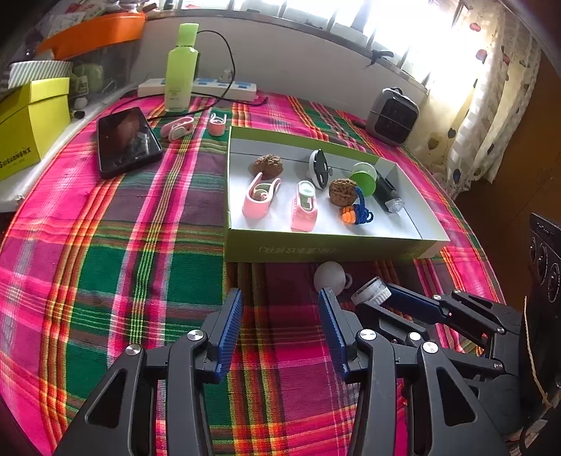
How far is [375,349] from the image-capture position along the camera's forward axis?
6.6cm

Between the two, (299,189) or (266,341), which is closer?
(266,341)

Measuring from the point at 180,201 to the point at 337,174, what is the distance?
190mm

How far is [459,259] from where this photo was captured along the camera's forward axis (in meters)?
0.24

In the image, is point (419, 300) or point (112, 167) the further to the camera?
point (112, 167)

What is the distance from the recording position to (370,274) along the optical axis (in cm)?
17.8

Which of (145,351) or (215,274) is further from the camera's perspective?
(215,274)

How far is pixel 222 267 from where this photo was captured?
14.5 cm

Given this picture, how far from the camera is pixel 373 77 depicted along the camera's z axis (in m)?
0.49

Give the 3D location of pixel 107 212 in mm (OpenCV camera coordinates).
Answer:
(-149, -23, 141)

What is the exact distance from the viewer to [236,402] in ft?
0.31

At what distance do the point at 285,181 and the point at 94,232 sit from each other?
188 millimetres

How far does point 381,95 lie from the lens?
14.52 inches

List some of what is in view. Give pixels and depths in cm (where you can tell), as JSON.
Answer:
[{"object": "power strip", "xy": [196, 88], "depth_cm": 32.1}, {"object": "grey heater", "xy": [393, 118], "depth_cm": 39.0}, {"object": "black phone", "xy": [126, 142], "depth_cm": 18.5}, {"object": "yellow box", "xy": [32, 126]}, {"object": "green bottle", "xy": [181, 68], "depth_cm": 22.2}]

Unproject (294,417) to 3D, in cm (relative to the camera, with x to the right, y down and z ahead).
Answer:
(0.8, 10.6, 9.5)

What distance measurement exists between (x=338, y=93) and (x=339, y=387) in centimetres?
70.2

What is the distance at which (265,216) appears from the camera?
0.18 meters

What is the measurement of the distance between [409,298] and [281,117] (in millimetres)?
346
